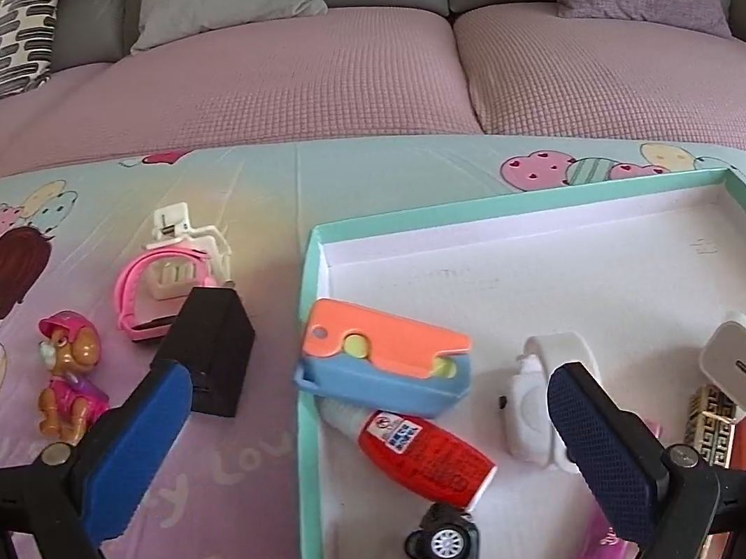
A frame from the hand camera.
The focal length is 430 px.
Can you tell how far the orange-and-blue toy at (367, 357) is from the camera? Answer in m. 0.158 meters
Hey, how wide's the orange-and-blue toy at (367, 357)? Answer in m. 0.038 meters
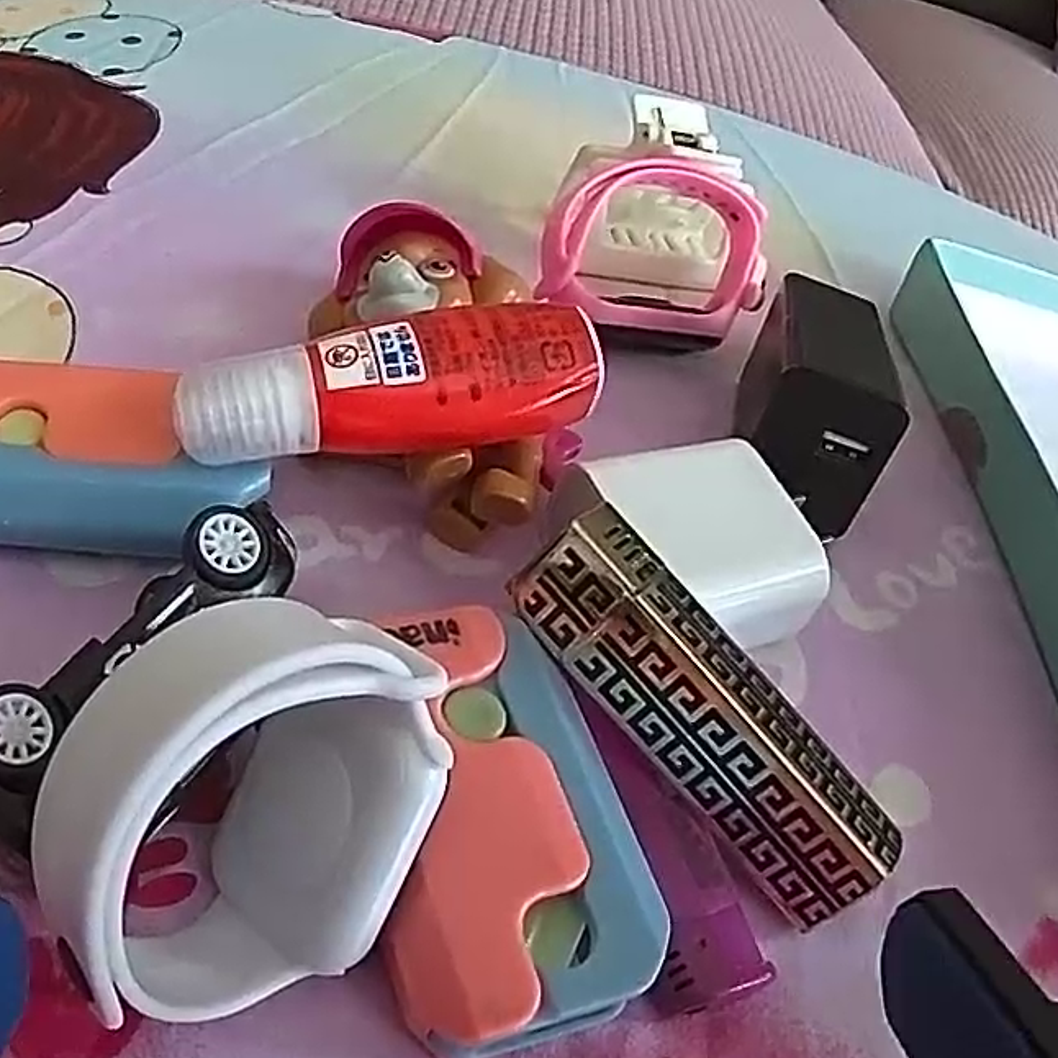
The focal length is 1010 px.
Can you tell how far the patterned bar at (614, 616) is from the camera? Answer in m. 0.161 meters
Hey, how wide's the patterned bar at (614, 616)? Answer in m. 0.023 meters
